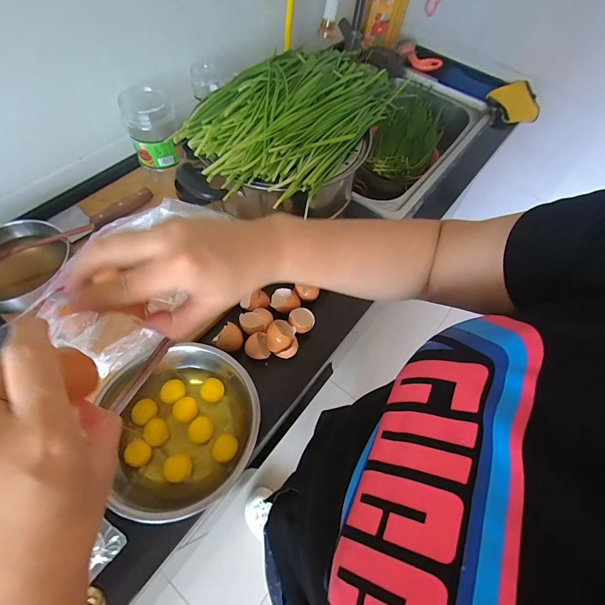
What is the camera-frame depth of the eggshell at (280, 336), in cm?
52.8
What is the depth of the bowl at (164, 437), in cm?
44.4
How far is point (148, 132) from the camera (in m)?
0.594
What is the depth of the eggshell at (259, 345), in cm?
53.2
